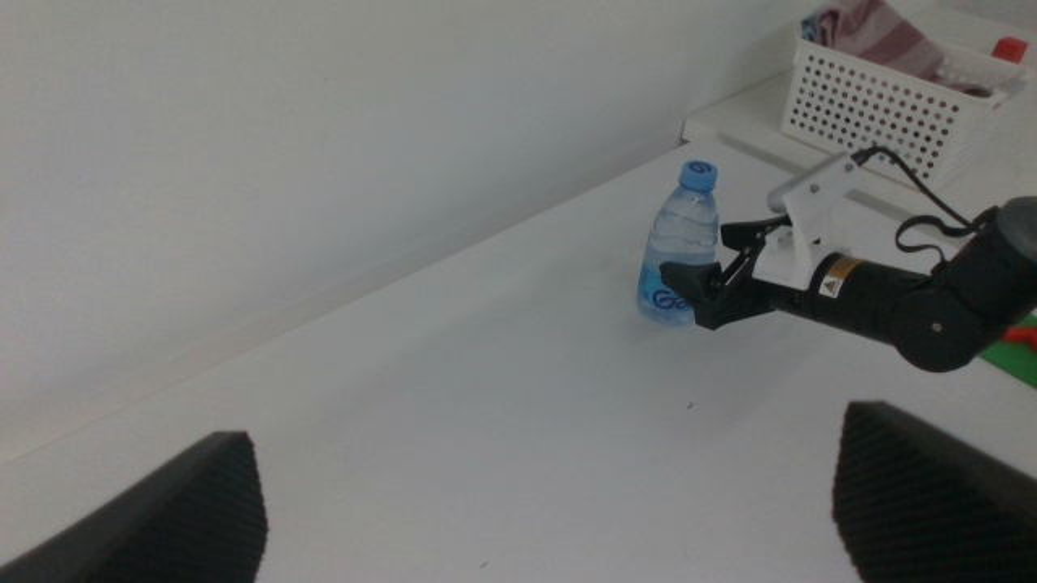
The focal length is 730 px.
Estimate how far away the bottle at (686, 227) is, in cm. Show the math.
Actual span ≈ 15.4 cm
Opposite edges: (660, 322), (705, 163)
Apparent span = √((705 − 660)² + (322 − 163)²) = 165 px
Depth = focal length × actual span ÷ apparent span = 730 × 15.4 ÷ 165 = 68.1 cm
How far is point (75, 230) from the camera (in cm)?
54.9
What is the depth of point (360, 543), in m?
0.522
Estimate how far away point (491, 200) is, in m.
0.872
